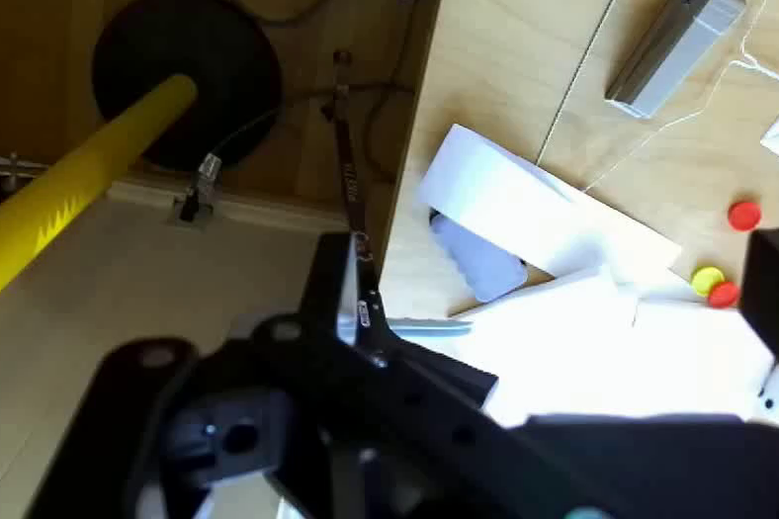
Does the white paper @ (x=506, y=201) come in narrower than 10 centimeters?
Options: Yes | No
Yes
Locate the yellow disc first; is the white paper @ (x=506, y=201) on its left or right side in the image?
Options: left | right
left
